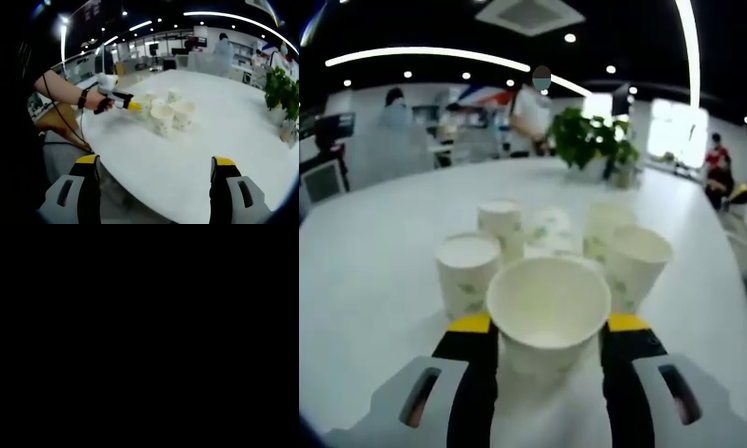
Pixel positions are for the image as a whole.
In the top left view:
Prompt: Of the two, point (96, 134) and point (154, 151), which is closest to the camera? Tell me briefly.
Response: Should be point (154, 151).

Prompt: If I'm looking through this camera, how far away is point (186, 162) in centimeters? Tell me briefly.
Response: I'd say 23.2 cm.

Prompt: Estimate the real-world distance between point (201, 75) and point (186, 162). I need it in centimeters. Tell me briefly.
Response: approx 96.4 cm

